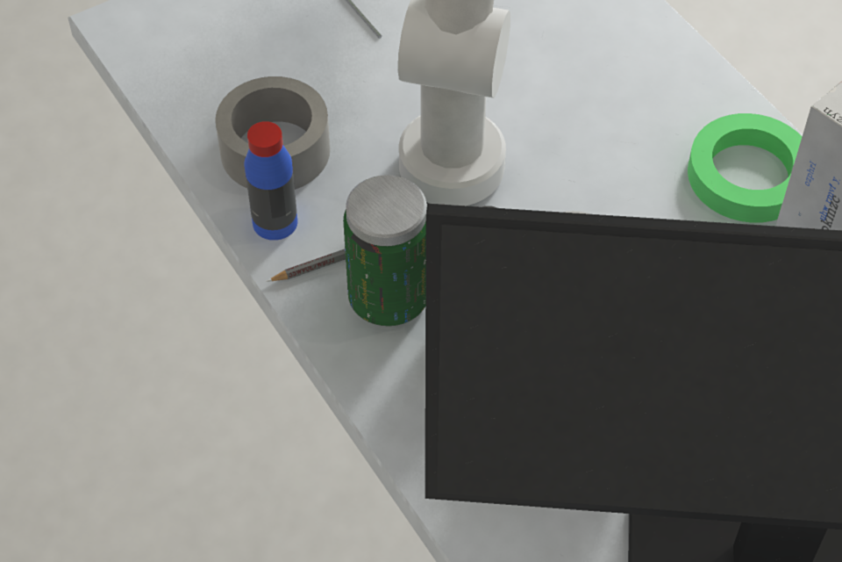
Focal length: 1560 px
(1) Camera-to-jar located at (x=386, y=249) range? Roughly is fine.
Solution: 4 ft
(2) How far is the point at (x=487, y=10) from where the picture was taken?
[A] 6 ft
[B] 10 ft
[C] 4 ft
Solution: C
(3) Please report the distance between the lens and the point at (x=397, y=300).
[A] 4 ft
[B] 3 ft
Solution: A
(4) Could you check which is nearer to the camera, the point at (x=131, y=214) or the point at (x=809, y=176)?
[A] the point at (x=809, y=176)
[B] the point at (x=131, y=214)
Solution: A
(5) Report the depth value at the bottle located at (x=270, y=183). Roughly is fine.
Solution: 5 ft
